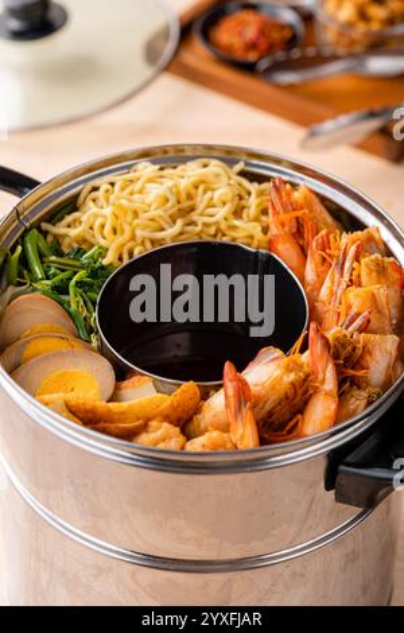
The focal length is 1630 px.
[request] What depth does the camera see the fried fish cake slice at (116, 410) at, in millimetres? No need to be exact.
[reply] 728
[request] I want to know how far the small bowl at (202, 336) is from the camera. I need it in millimetres. No need to be exact.
[reply] 816
[request] Depth of the cooked shrimp at (323, 387) from the viewer, in millimetres? No need to be exact.
[reply] 731
